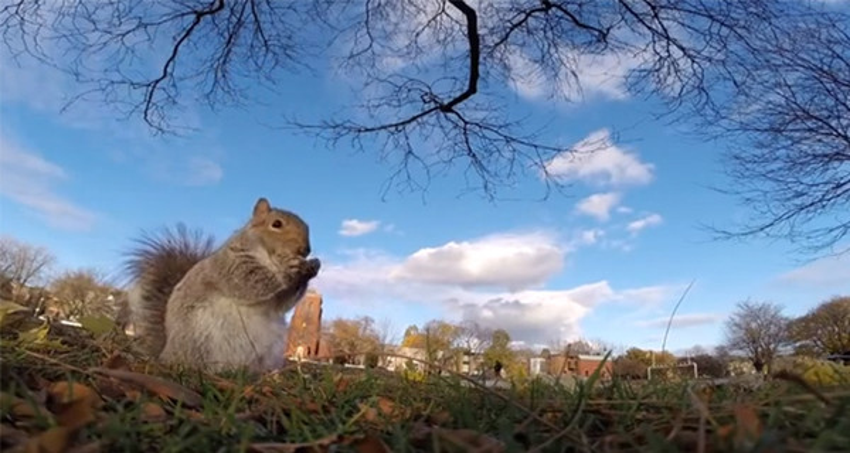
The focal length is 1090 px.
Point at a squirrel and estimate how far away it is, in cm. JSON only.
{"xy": [221, 292], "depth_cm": 140.3}
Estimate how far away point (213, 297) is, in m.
1.399
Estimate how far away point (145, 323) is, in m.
1.538
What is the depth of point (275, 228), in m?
1.562
